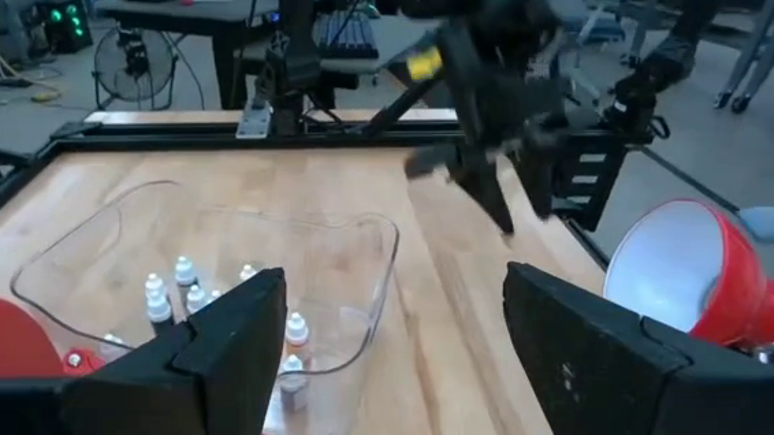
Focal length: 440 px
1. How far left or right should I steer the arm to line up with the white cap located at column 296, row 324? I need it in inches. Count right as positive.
-2.2
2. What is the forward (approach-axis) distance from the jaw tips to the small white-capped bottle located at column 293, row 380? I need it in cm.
18.9
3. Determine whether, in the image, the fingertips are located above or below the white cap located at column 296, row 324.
above
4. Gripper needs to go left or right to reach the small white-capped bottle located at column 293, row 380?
left
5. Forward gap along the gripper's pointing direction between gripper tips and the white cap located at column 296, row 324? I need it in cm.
21.4
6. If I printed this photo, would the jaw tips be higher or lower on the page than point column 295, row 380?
higher
